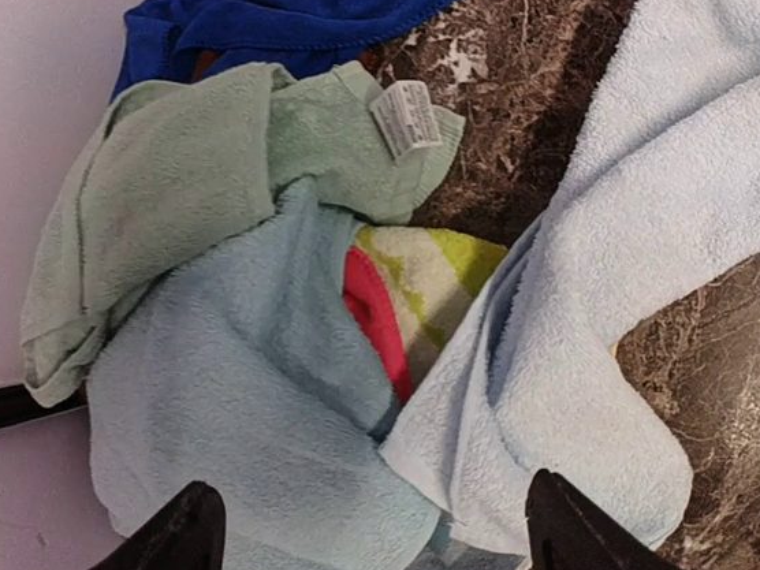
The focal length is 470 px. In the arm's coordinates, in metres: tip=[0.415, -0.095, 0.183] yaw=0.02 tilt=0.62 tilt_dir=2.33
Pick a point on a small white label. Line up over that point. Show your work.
Small white label: at (402, 111)
Spot straight below the gripper: (473, 404)
Gap right in the image ≈ -0.027 m
Gap up in the image ≈ 0.116 m
Image right, in the arm's axes = (cos(yaw), sin(yaw)) = (cos(0.02), sin(0.02)) = (1.000, 0.020)
Image up, in the arm's axes = (-sin(yaw), cos(yaw)) = (-0.020, 1.000)
Move = gap right × image right + gap up × image up = -0.027 × (1.000, 0.020) + 0.116 × (-0.020, 1.000) = (-0.029, 0.115) m
Target = tip + move = (0.415, -0.095) + (-0.029, 0.115) = (0.386, 0.020) m
Distance to move = √((-0.029)² + 0.115²) = 0.119 m
Lined up before the move (within 0.02 m)? 0.119 ≥ 0.02, so no
